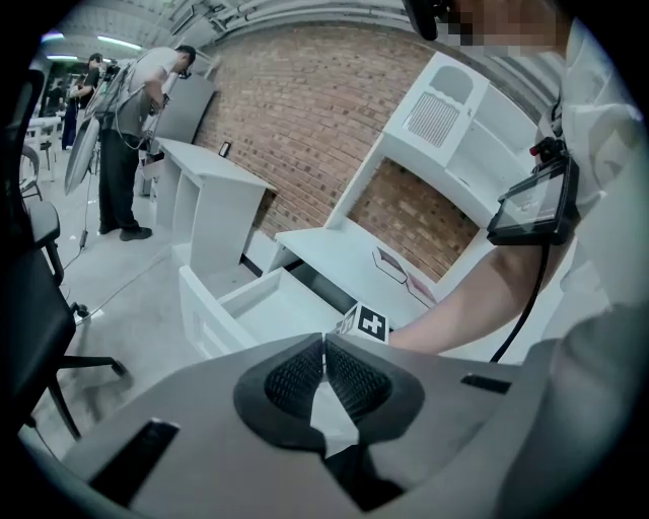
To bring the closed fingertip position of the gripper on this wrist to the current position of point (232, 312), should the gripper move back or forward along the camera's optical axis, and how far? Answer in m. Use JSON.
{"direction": "forward", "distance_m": 0.231}

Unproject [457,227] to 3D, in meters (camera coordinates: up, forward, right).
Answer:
(0.179, 0.739, 0.807)

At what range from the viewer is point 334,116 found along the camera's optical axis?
813 mm

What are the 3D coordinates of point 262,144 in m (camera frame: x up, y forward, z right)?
(0.913, 1.025, -0.494)

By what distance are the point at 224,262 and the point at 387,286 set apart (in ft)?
3.770

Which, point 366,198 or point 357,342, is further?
point 366,198

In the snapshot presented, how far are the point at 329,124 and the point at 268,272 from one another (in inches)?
40.89

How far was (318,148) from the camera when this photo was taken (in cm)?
90.6

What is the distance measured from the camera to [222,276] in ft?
3.563

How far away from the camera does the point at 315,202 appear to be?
1.009 m

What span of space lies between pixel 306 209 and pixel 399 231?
2.063 ft

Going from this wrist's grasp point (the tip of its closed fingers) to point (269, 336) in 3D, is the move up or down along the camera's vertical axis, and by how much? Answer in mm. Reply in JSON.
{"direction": "down", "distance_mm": 153}

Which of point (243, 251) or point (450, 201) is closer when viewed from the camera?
point (450, 201)

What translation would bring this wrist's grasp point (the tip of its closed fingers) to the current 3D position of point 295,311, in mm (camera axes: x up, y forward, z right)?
(-124, 366, -98)

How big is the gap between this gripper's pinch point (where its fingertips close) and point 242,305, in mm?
351

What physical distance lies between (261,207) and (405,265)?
113.8 cm

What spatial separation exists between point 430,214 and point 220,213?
1.238 metres

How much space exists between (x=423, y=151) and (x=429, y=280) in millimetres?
696

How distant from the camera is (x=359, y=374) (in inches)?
2.59

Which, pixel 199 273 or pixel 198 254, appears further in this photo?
pixel 199 273

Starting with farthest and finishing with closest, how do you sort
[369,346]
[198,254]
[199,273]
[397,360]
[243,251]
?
1. [243,251]
2. [199,273]
3. [198,254]
4. [369,346]
5. [397,360]

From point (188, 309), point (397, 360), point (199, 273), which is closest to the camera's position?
point (397, 360)

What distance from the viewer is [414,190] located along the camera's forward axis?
0.781m

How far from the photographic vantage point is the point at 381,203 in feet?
2.839

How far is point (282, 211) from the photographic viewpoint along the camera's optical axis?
1.110m

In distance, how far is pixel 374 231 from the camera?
36.27 inches

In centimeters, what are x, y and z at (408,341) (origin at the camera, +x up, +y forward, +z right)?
(-13.5, 21.0, 13.6)
